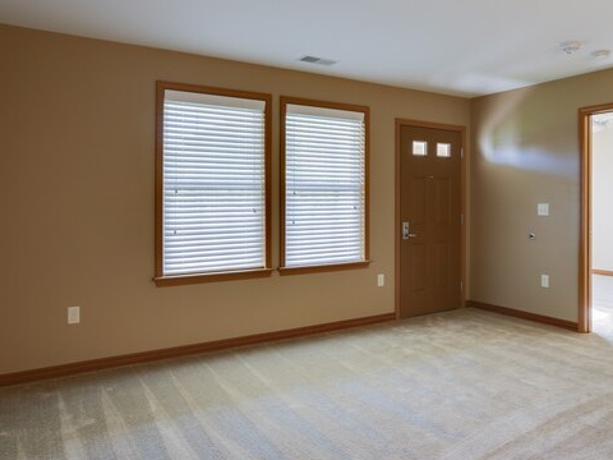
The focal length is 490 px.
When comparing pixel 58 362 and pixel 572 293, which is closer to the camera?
pixel 58 362

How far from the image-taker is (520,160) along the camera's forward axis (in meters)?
5.24

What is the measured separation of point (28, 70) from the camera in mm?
3660

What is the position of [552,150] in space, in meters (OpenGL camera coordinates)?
(2.56, 0.83, -4.90)

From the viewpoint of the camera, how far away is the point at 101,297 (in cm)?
394

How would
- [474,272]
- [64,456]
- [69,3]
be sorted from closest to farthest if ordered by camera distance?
[64,456]
[69,3]
[474,272]

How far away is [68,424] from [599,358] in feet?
12.8

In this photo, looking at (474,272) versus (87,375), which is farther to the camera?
(474,272)

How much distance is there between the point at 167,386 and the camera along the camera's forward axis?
11.7 ft

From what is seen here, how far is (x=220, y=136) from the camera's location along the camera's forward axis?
4315 mm

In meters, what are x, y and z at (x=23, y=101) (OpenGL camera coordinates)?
(-1.99, 0.91, -3.64)

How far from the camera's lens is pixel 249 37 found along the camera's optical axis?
12.4 ft

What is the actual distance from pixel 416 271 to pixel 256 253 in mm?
1975

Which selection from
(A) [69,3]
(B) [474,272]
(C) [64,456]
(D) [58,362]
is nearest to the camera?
(C) [64,456]

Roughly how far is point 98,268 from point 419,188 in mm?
3334

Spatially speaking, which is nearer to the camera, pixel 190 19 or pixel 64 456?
pixel 64 456

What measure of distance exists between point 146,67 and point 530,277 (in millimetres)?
4296

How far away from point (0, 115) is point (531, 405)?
4060 millimetres

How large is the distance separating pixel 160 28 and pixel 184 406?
2.62 meters

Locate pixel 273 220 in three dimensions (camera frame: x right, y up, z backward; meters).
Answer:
(-0.29, 0.09, -4.59)

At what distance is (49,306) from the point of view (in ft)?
12.4

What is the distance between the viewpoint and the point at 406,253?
17.7ft

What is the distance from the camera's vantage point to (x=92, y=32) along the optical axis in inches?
147
